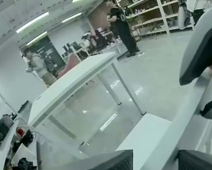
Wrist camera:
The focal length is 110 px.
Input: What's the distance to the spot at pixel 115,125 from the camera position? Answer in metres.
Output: 1.414
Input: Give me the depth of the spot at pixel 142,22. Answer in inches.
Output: 169.9
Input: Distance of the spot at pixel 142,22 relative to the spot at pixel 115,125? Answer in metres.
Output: 4.423
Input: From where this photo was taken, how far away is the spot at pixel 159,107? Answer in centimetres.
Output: 120.8
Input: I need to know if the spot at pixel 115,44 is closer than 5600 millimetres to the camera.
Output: yes
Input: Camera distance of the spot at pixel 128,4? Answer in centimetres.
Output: 472.8
